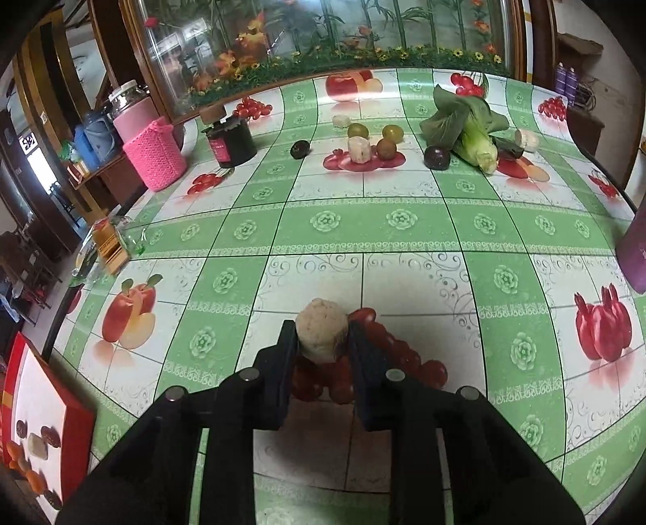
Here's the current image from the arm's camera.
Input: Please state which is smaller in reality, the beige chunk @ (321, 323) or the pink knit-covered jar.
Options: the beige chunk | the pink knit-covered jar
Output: the beige chunk
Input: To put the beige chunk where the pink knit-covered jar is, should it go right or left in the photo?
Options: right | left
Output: left
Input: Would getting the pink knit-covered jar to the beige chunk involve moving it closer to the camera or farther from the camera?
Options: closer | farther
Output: closer
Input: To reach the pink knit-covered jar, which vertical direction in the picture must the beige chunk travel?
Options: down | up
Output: up
